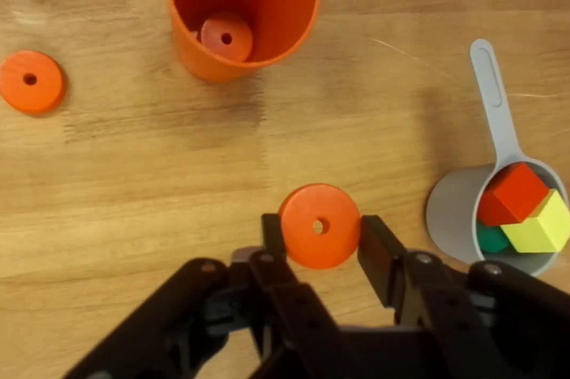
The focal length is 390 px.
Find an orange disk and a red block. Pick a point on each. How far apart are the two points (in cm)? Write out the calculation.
Orange disk: at (317, 202), depth ≈ 16.7 cm
Red block: at (517, 190), depth ≈ 25.9 cm
Difference in the image plane ≈ 14.8 cm
Depth difference = 25.9 - 16.7 = 9.2 cm
Straight-line distance = √(difference in the image plane² + depth difference²) = √(14.8² + 9.2²) = 17.4 cm
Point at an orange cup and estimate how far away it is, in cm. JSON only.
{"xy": [279, 19], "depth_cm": 23.9}
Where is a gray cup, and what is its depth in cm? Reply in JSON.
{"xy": [458, 190], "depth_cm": 29.0}
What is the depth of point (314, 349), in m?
0.079
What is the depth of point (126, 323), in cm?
9.5
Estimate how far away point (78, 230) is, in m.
0.255
